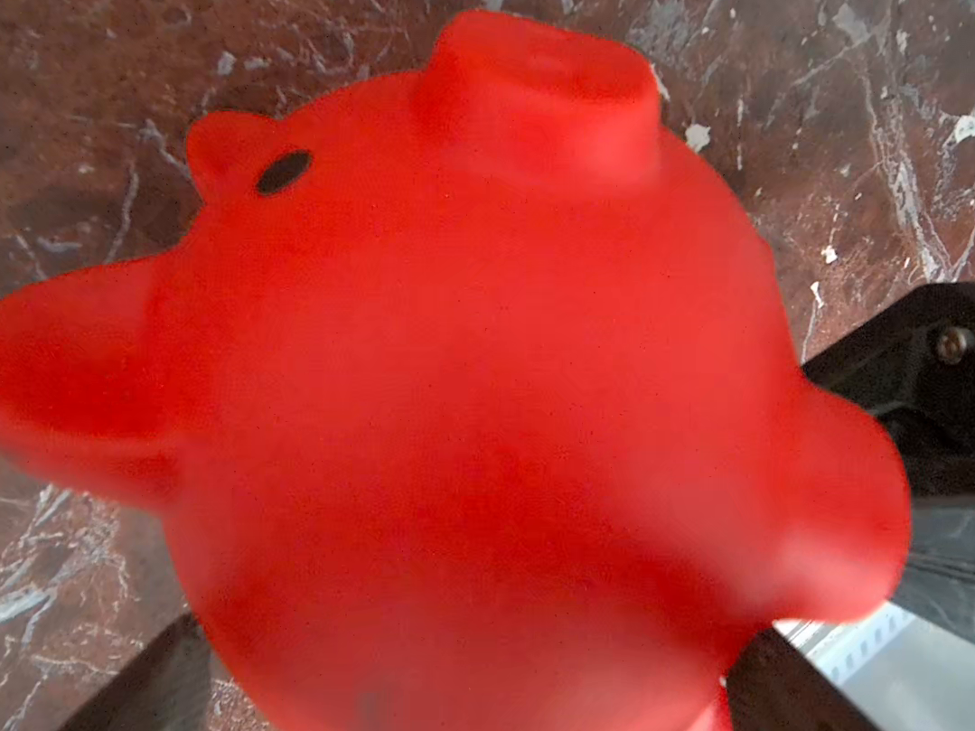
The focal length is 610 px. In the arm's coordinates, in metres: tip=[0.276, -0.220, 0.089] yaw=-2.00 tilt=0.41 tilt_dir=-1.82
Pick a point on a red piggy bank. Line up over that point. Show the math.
Red piggy bank: pixel (482, 449)
Spot straight below the gripper: (465, 650)
Offset right in the picture ≈ -0.003 m
Offset up in the picture ≈ 0.044 m
Picture right, in the arm's axes = (cos(yaw), sin(yaw)) = (cos(-2.00), sin(-2.00)) = (-0.416, -0.909)
Picture up, in the arm's axes = (-sin(yaw), cos(yaw)) = (0.909, -0.416)
Move = offset right × picture right + offset up × picture up = -0.003 × (-0.416, -0.909) + 0.044 × (0.909, -0.416) = (0.041, -0.016) m
New position = tip + move = (0.276, -0.220) + (0.041, -0.016) = (0.317, -0.236) m
Distance to move = √(0.041² + (-0.016)²) = 0.044 m
Lined up before moving (within 0.02 m)? 0.044 ≥ 0.02, so no
